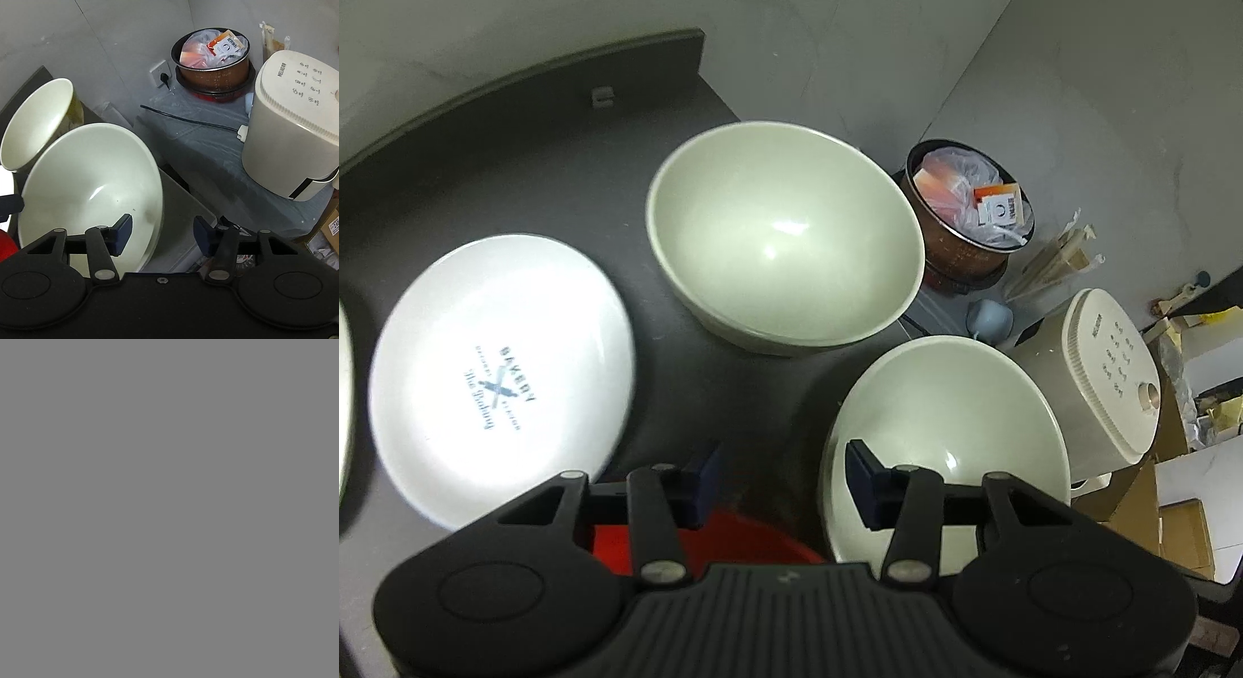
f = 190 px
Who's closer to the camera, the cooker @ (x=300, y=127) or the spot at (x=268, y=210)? the cooker @ (x=300, y=127)
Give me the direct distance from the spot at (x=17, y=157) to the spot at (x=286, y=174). 0.429m
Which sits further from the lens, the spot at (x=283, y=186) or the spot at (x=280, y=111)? the spot at (x=283, y=186)
